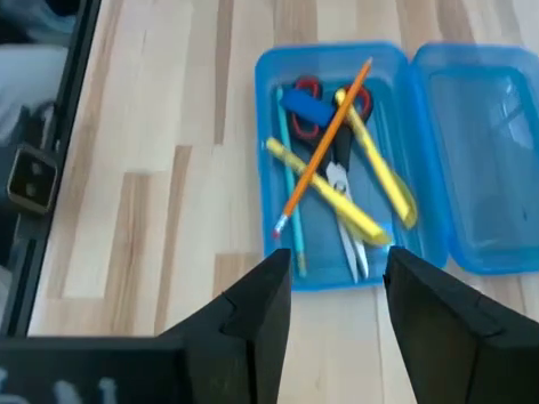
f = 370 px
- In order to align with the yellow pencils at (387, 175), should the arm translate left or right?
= right
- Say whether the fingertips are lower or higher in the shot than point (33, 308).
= higher
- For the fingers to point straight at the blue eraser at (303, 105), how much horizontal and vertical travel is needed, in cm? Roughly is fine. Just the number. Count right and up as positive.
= -1, 2
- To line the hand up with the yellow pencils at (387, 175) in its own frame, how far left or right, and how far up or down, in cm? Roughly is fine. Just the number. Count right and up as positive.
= 6, -4
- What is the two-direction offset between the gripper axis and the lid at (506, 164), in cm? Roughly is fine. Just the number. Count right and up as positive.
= 18, -3
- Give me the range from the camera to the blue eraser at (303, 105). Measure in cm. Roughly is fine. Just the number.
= 34
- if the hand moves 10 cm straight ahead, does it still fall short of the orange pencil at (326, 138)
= yes
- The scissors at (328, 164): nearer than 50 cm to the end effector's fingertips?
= yes
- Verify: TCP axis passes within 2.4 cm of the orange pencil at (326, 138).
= yes
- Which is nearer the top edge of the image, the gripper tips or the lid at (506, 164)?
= the lid at (506, 164)
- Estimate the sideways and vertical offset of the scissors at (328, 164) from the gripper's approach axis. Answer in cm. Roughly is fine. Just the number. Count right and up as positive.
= 1, -3
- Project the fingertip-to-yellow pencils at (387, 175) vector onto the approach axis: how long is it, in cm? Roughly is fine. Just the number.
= 21
